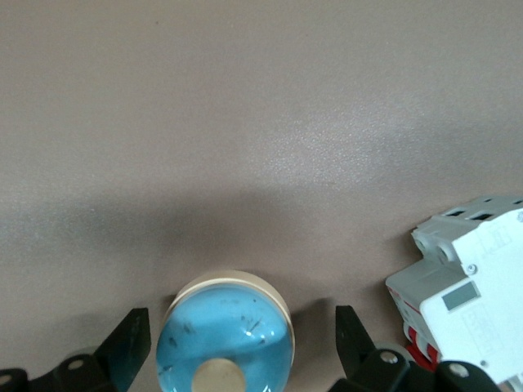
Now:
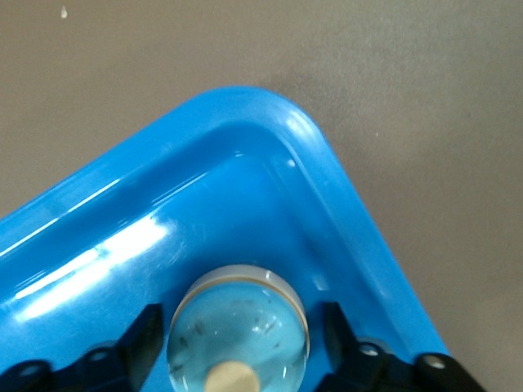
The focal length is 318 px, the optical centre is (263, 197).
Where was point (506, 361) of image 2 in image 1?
out of view
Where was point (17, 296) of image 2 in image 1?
out of view
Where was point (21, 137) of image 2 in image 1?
out of view
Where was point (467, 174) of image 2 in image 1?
out of view
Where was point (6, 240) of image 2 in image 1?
out of view
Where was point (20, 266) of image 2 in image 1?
out of view
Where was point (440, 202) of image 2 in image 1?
out of view
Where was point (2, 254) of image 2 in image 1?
out of view
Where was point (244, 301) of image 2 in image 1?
moved
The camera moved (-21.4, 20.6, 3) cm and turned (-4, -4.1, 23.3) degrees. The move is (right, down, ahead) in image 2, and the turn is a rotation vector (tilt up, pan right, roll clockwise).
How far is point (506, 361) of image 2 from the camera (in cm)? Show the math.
In image 1: out of view, so can't triangulate
Depth by eye ≈ 15.6 cm
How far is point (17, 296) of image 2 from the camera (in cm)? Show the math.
In image 1: out of view, so can't triangulate
Depth by eye ≈ 15.2 cm
